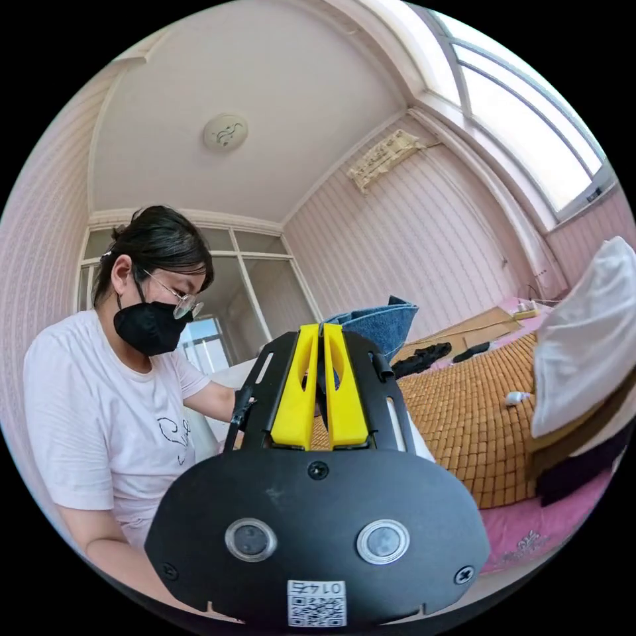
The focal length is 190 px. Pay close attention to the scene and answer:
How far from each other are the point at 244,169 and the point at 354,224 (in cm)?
176.0

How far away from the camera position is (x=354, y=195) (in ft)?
7.64

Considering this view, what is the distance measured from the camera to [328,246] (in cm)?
283.9

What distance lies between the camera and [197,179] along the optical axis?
1659 mm

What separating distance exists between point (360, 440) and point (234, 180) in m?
3.07

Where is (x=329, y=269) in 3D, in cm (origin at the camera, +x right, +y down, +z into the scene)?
(17.8, -89.3, 292.6)

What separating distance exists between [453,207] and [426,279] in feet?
3.16

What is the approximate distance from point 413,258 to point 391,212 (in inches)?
27.20

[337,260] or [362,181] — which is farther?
[337,260]

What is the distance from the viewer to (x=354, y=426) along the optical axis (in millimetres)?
61

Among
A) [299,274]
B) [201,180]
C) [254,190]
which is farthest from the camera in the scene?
[299,274]

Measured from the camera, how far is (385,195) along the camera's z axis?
80.61 inches

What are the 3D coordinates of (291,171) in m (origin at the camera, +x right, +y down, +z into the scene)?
(-0.410, -2.294, 2.199)

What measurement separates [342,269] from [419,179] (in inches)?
67.45

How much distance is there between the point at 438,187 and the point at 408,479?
270.2 cm

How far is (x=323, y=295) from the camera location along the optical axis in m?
3.12

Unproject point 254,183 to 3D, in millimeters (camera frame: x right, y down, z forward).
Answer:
(-945, -2086, 2188)

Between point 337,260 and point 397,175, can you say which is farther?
point 337,260

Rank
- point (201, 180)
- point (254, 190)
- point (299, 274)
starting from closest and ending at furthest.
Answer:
point (201, 180) < point (254, 190) < point (299, 274)

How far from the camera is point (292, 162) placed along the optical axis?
205.6 cm

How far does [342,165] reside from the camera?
7.519 ft

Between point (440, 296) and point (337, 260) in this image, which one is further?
point (337, 260)

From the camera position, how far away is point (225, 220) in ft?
8.23
